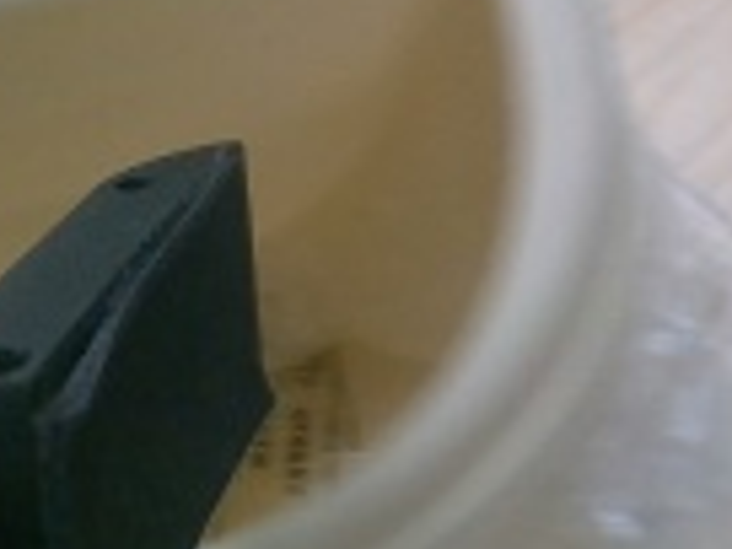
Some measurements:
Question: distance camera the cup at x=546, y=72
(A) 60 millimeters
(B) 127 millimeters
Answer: B

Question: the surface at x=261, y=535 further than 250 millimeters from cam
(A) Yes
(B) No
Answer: B

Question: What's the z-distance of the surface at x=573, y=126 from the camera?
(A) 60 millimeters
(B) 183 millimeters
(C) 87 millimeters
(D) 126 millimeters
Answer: D

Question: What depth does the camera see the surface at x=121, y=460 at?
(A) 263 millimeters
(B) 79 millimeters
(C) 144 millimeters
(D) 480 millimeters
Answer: B

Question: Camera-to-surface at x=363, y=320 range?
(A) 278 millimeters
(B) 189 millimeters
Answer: A

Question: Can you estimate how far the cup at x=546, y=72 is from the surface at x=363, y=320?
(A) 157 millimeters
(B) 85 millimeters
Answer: A

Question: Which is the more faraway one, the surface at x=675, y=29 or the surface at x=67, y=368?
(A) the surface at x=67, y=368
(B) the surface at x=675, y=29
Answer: B

